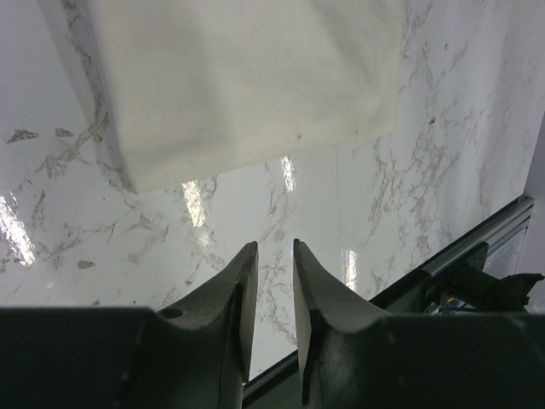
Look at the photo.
Prompt: Pixel (37, 300) — depth?
A) 220 mm
B) 131 mm
Response: A) 220 mm

Prompt: What is the depth value of pixel (193, 70)?
A) 365 mm
B) 204 mm
Response: B) 204 mm

Prompt: Is it the case that pixel (529, 248) lies farther from the camera than pixel (286, 354)?
A) Yes
B) No
Response: A) Yes

Prompt: In this photo, does pixel (270, 127) lie less than 420 mm from the point the shot was taken from?
A) No
B) Yes
Response: B) Yes

Prompt: How far away does pixel (150, 216) sit from the point where this was shot?
A) 143 mm
B) 83 mm
C) 246 mm
Response: C) 246 mm

